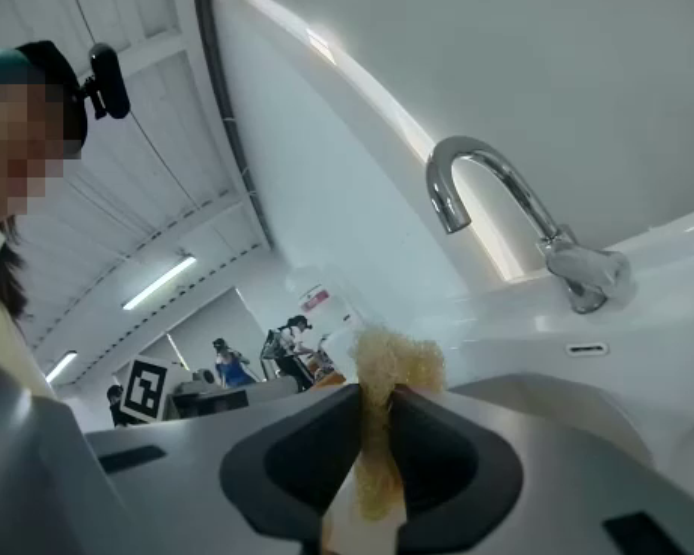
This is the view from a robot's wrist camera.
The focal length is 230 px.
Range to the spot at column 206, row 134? About 1.662 meters
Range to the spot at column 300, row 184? About 1.078 meters
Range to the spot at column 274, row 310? About 3.585 meters
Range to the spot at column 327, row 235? About 1.171 meters
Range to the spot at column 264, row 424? About 0.066 meters
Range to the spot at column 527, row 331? About 0.256 meters
